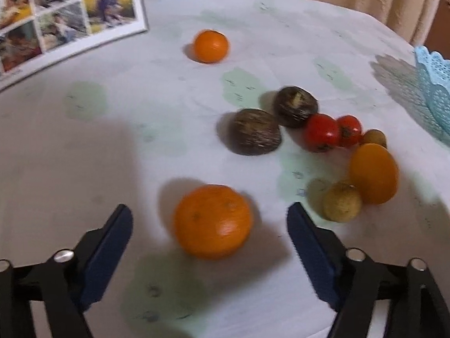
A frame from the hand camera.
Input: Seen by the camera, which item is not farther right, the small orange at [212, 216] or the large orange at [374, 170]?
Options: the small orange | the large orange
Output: the small orange
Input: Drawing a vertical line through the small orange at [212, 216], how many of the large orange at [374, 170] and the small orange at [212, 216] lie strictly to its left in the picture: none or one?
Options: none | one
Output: none
